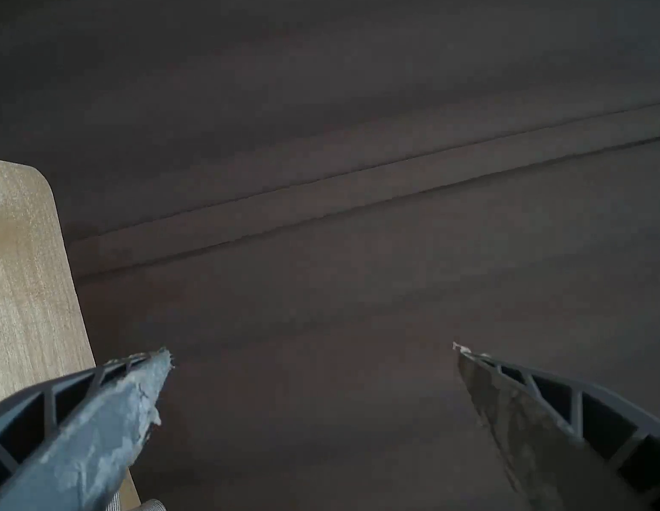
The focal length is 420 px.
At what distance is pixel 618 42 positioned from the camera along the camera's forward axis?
0.739m

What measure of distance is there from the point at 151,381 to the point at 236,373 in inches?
28.20

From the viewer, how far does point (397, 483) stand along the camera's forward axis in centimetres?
78.6

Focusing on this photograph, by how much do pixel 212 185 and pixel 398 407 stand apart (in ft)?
1.777

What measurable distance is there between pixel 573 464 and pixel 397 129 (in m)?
0.727

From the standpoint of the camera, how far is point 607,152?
2.506 ft

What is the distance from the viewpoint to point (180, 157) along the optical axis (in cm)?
73.1

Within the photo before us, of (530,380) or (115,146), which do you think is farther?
(115,146)

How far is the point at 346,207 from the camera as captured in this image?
75.2 cm

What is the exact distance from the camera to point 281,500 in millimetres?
785

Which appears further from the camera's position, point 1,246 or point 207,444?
point 207,444

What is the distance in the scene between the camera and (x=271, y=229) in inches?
29.56

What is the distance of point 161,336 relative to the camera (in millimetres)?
762

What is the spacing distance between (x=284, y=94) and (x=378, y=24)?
0.215 meters

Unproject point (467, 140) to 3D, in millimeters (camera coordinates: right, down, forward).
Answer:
(252, -211, 747)

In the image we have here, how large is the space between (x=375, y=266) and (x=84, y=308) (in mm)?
556

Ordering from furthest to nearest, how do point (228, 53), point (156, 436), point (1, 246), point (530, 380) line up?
1. point (156, 436)
2. point (228, 53)
3. point (1, 246)
4. point (530, 380)

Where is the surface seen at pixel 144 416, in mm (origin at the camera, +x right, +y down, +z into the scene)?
(-41, 36, 89)

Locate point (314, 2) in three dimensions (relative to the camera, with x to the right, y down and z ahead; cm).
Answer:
(-2.6, -45.8, 71.2)

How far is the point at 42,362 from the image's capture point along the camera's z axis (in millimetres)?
217

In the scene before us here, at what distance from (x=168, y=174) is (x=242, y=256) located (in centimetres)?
20.1

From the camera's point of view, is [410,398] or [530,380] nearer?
[530,380]

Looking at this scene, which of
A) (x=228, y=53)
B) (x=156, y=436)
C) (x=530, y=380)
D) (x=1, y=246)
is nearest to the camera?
(x=530, y=380)
